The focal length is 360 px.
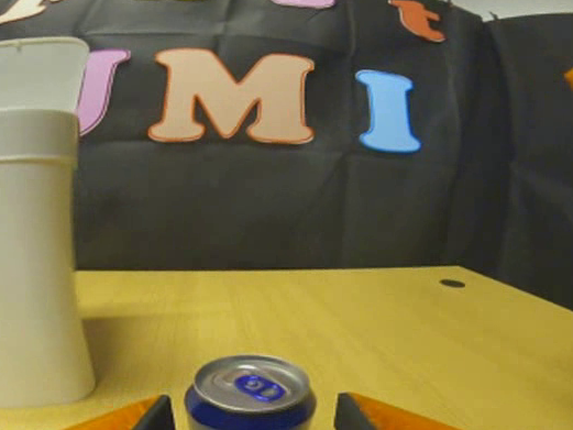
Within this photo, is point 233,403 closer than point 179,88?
Yes

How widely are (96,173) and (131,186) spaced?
0.086 metres

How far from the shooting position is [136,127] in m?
0.655

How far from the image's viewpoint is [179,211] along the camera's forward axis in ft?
2.328

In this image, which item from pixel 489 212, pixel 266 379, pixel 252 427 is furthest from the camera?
pixel 489 212

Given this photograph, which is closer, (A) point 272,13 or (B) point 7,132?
(B) point 7,132

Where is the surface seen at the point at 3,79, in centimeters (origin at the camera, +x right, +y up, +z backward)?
(-31.0, 19.5, -26.8)

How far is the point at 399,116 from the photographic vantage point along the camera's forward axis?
77.3 centimetres

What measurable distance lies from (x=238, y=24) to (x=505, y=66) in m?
0.683

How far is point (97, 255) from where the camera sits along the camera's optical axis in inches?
26.61

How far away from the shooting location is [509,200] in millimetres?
743

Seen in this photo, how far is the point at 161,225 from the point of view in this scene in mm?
705

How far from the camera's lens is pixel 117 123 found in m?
0.643

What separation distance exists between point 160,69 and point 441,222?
0.788 meters

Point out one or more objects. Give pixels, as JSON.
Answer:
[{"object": "wooden desktop", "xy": [386, 324]}]

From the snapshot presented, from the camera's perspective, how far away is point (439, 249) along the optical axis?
848mm

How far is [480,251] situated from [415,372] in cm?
60.6

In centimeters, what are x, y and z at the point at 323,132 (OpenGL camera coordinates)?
(8.4, 20.8, -74.5)
